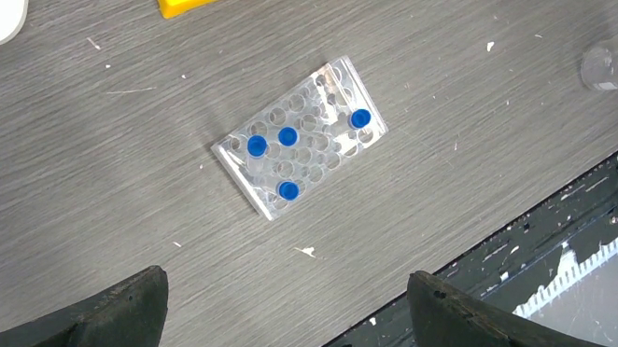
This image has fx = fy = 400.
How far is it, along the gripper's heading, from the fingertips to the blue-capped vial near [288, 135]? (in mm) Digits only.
145

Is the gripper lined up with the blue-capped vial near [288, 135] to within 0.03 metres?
no

